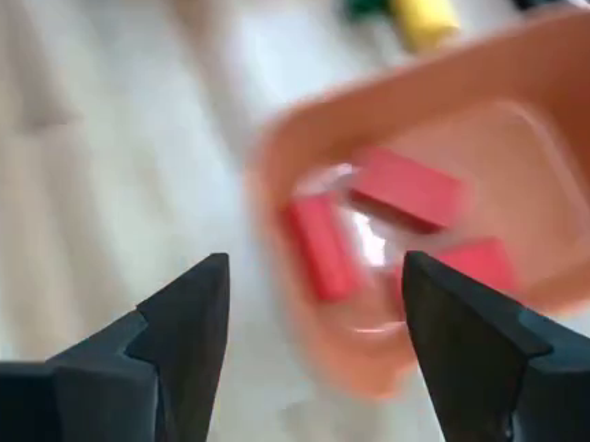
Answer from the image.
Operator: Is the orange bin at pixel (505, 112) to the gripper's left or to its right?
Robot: I'm going with right.
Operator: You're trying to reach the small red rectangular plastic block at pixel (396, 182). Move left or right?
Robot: My answer: right.
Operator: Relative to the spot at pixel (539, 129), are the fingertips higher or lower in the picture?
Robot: In the picture, the fingertips appear lower than the spot at pixel (539, 129).
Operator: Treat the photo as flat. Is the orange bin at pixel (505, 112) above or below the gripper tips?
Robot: The orange bin at pixel (505, 112) appears above the gripper tips in the photo.
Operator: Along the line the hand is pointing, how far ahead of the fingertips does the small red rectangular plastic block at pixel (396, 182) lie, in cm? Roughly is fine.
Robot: I'd say 14 centimeters.
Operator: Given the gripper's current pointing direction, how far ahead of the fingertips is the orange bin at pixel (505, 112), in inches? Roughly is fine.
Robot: Estimated 7 inches.
